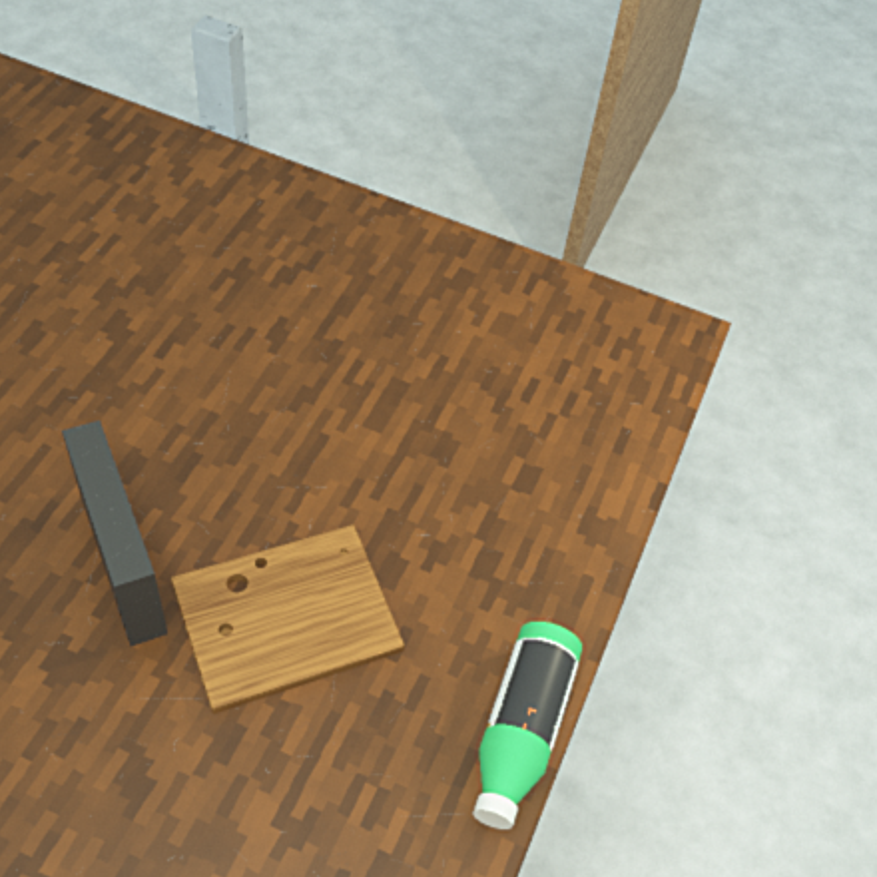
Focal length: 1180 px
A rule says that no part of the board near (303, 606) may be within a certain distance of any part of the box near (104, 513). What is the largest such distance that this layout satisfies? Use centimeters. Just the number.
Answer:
1.5
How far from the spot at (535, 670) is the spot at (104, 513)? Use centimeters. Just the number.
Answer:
35.0
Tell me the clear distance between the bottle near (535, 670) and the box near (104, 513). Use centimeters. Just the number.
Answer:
26.6
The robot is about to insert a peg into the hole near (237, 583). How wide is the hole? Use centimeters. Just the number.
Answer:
1.8
